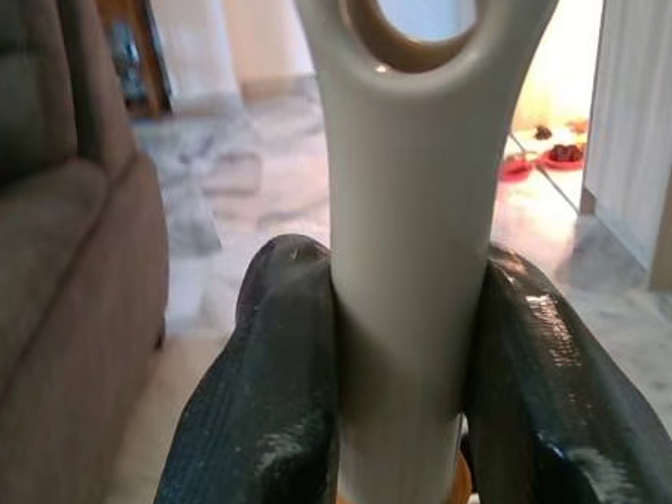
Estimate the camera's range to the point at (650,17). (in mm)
1214 mm
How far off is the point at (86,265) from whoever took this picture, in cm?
90.3 cm
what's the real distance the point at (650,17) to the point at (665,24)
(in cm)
5.5 cm
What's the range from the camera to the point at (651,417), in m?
0.068 m
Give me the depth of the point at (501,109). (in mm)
65 mm
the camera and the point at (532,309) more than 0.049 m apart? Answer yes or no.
yes
